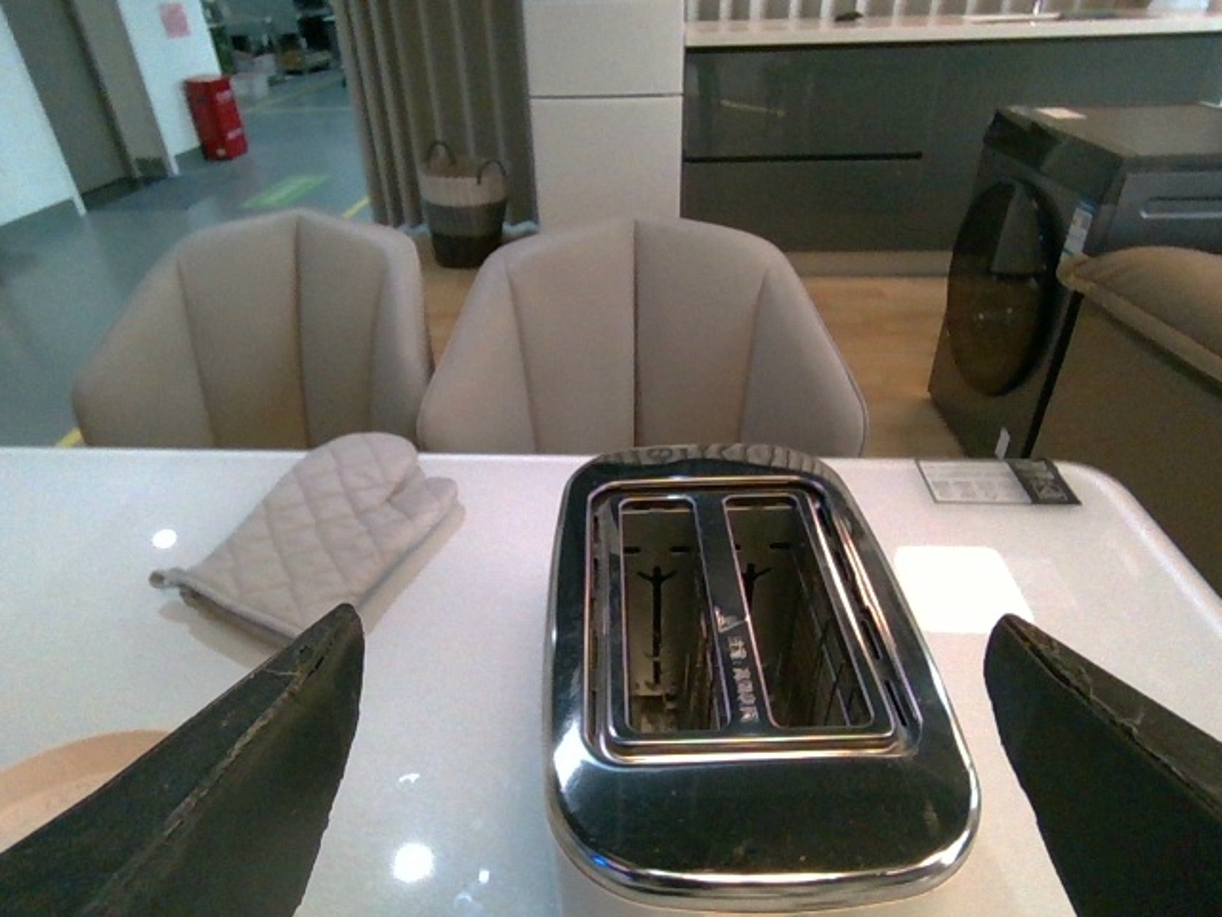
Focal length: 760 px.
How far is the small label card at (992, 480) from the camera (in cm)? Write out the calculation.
Real span ≈ 13.2 cm
Edges: (926, 479), (1064, 482)
Span in the image = √((1064 - 926)² + (482 - 479)²) = 138 px
Depth = focal length × real span / span in the image = 760 × 13.2 / 138 = 72.7 cm
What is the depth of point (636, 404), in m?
0.965
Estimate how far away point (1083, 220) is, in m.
1.592
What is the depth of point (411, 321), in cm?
92.1
